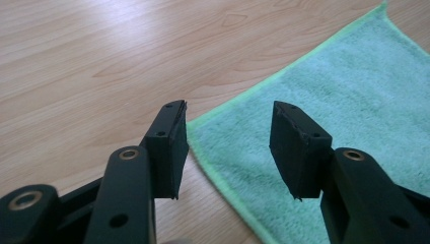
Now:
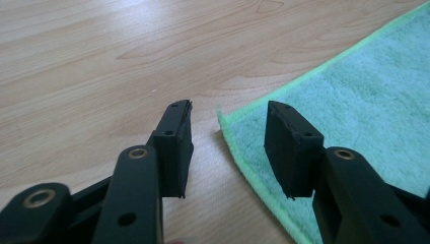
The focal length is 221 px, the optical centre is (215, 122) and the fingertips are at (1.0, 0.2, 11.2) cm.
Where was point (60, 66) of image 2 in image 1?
[40, 87]
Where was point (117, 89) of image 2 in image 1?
[93, 105]
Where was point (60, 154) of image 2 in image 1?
[40, 165]
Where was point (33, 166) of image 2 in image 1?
[16, 177]
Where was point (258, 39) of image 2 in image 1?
[223, 50]
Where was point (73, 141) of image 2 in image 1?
[52, 154]
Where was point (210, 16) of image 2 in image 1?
[179, 33]
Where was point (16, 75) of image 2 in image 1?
[0, 98]
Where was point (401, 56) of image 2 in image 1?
[353, 58]
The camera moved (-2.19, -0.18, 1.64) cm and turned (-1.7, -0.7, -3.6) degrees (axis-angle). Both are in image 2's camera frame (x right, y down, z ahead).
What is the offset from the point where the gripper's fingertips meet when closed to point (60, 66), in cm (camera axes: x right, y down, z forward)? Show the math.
Same point in image 1: (40, 87)
Lens distortion: small
Corrected for the turn = (40, 87) rotated by (1.7, 0.7, 3.6) degrees = (46, 70)
Shift in x = 46 − 60 = -14 px
Pixels from centre = 46 − 215 = -169 px
Depth = (focal length × move right − pixels from centre × move ahead) / shift = (221 × (-2.19) − (-169) × 1.64) / (-14) = (-483.99 − (-277.16)) / (-14) = -206.83 / (-14) = 14.8 cm
Right of the camera = (x − centre x) × depth / focal length = (60 − 215) × 14.8 / 221 = -10.4 cm
Down from the camera = (y − centre y) × depth / focal length = (66 − 122) × 14.8 / 221 = -3.8 cm
Offset = (right, down, depth) − fingertips = (-10.4, -3.8, 14.8) − (1.0, 0.2, 11.2) = (-11.4, -4.0, 3.6) cm
Between the fingers? no
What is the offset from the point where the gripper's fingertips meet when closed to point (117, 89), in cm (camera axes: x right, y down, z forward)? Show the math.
Same point in image 1: (93, 105)
Lens distortion: small
Corrected for the turn = (93, 105) rotated by (1.7, 0.7, 3.6) degrees = (98, 91)
Shift in x = 98 − 117 = -19 px
Pixels from centre = 98 − 215 = -117 px
Depth = (focal length × move right − pixels from centre × move ahead) / shift = (221 × (-2.19) − (-117) × 1.64) / (-19) = (-483.99 − (-191.88)) / (-19) = -292.11 / (-19) = 15.4 cm
Right of the camera = (x − centre x) × depth / focal length = (117 − 215) × 15.4 / 221 = -6.8 cm
Down from the camera = (y − centre y) × depth / focal length = (89 − 122) × 15.4 / 221 = -2.3 cm
Offset = (right, down, depth) − fingertips = (-6.8, -2.3, 15.4) − (1.0, 0.2, 11.2) = (-7.8, -2.5, 4.2) cm
Between the fingers? no
